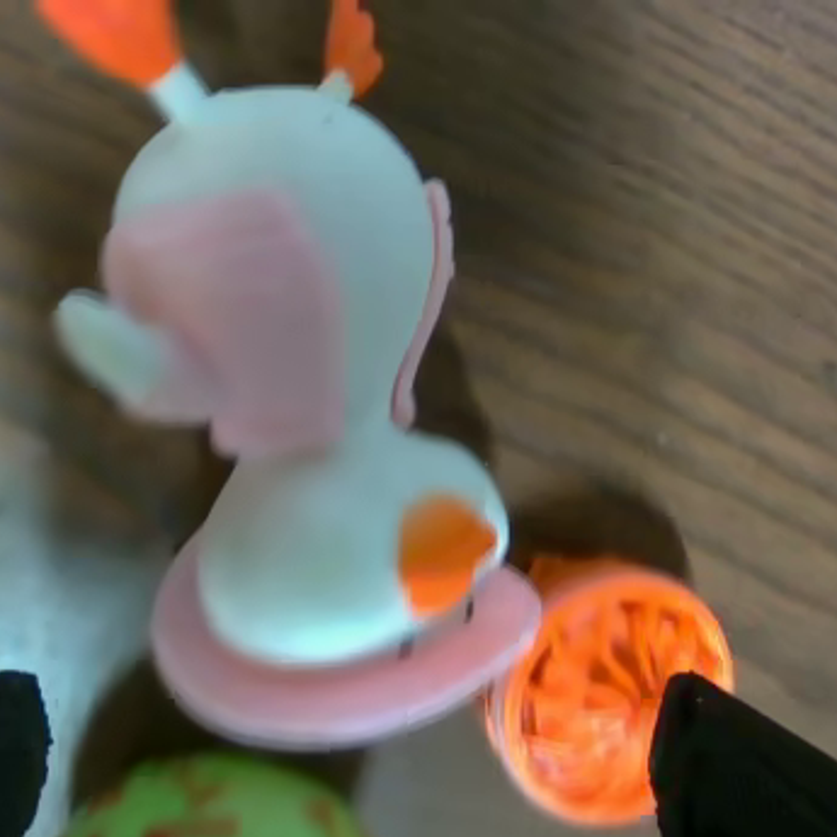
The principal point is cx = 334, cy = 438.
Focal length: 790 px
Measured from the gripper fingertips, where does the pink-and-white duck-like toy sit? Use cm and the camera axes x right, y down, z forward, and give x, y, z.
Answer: (-0.7, -2.6, 2.4)
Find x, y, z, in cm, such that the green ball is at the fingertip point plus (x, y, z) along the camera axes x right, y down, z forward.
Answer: (-2.2, 3.1, 3.7)
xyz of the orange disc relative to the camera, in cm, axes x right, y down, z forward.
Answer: (5.3, 4.9, 15.2)
